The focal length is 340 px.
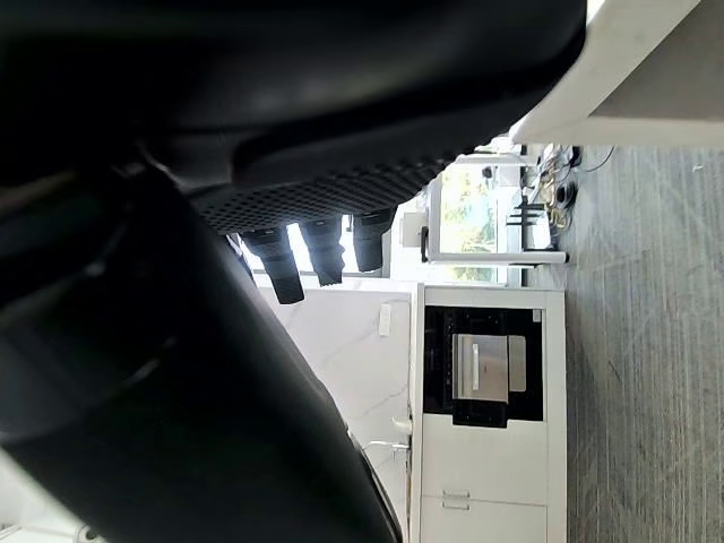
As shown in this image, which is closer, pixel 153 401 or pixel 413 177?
pixel 153 401

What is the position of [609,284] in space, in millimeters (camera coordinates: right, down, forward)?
(981, 8, 1346)

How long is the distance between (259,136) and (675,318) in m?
1.361

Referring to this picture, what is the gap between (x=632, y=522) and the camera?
114.2cm

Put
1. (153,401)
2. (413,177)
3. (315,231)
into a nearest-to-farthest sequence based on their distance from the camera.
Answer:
1. (153,401)
2. (413,177)
3. (315,231)

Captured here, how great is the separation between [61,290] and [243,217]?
49mm

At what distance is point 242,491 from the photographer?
60 millimetres

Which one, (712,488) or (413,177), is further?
(712,488)

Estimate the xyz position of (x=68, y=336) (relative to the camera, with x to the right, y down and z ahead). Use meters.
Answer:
(-0.038, 0.007, 0.044)

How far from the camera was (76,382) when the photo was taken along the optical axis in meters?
0.045

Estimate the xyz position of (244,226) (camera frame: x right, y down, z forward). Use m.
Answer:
(-0.033, -0.016, 0.097)

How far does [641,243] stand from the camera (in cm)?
116.8

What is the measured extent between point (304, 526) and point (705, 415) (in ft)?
4.209

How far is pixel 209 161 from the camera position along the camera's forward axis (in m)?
0.057

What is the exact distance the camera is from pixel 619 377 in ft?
4.122

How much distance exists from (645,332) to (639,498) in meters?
0.552

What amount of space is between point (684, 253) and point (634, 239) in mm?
229

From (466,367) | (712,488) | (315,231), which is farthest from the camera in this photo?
(466,367)

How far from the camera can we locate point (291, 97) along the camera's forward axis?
1.99 inches

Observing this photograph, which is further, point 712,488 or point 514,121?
point 712,488

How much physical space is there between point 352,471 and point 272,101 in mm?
73

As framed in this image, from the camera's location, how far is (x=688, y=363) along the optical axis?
0.963 metres

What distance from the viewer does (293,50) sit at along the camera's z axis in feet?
0.150
